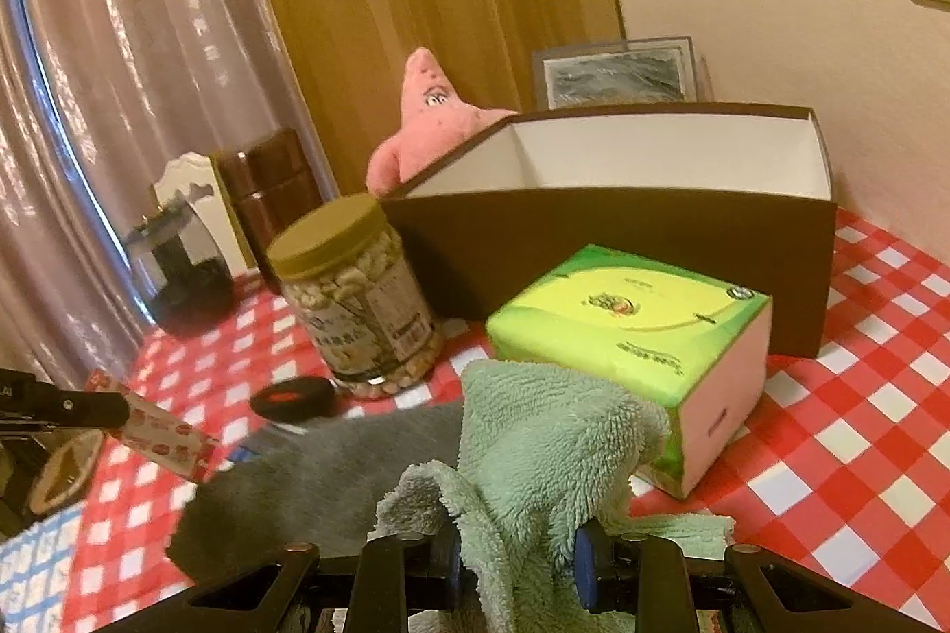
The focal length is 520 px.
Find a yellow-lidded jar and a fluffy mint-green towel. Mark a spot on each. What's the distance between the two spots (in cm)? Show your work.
Yellow-lidded jar: pixel (340, 265), depth ≈ 32.8 cm
Fluffy mint-green towel: pixel (553, 442), depth ≈ 12.1 cm
Difference across the image ≈ 16.3 cm
Depth difference = 32.8 − 12.1 = 20.7 cm
Straight-line distance = √(difference across the image² + depth difference²) = √(16.3² + 20.7²) = 26.3 cm
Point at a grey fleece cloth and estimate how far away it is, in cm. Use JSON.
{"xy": [317, 492], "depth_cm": 28.9}
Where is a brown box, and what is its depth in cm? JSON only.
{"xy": [584, 173], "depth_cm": 54.6}
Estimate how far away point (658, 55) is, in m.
0.542
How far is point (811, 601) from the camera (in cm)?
6.9
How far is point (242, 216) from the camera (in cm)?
53.4
